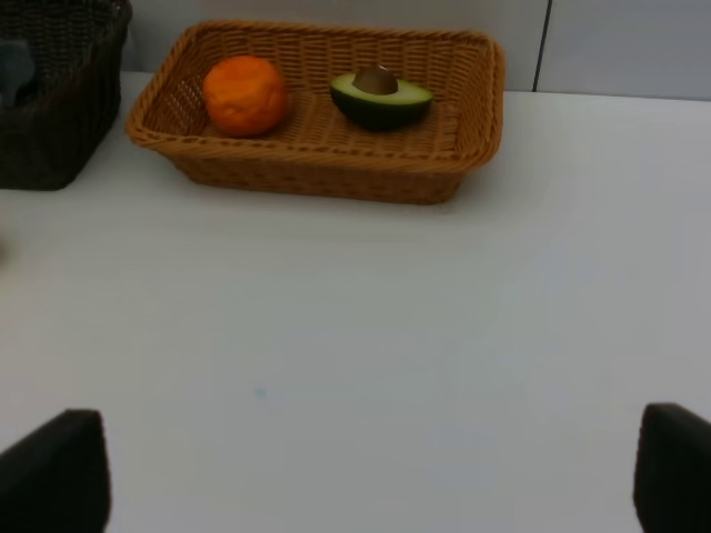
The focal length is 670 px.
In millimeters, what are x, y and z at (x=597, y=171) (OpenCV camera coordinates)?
(207, -85, 576)

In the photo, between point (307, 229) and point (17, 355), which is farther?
point (307, 229)

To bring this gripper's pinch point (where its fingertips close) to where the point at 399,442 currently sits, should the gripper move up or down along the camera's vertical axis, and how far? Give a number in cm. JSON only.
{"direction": "down", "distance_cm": 7.3}

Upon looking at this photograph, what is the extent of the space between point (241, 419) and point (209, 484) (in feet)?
0.15

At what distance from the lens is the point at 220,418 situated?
42.4 cm

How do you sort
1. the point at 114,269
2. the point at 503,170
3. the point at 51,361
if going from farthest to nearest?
1. the point at 503,170
2. the point at 114,269
3. the point at 51,361

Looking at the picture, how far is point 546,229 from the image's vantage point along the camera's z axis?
53.0 cm

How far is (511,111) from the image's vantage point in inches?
25.30

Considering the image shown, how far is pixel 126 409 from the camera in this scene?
0.43m

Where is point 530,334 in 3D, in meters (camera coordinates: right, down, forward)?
(0.120, 0.043, 0.459)

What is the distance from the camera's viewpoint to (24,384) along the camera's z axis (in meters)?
0.45

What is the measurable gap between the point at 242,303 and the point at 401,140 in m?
0.22

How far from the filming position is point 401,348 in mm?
456

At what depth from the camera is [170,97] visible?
22.97 inches

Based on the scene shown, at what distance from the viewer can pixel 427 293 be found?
489 mm

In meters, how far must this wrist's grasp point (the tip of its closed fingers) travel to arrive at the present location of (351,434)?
0.30

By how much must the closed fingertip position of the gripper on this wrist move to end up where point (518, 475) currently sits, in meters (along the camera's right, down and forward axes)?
(0.090, 0.087, 0.269)

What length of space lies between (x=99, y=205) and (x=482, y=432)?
369 mm

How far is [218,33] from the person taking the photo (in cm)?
63.4

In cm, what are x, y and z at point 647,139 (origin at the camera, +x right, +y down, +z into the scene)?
(26.1, -11.8, 60.3)

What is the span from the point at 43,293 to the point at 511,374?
34.4 centimetres

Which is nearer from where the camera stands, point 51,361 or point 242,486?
point 242,486

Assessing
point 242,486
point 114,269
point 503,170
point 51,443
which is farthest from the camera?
point 503,170

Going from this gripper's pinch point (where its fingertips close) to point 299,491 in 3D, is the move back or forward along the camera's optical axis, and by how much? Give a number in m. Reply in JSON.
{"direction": "forward", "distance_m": 0.268}

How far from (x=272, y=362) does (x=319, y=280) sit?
0.262 feet

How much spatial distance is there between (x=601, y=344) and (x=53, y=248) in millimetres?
419
